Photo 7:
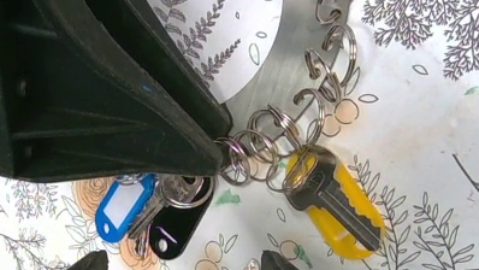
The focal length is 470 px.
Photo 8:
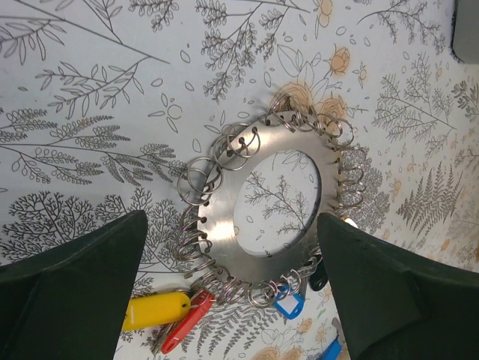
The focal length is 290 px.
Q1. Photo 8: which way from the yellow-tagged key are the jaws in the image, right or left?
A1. right

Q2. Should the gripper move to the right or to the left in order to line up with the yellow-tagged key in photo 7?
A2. right

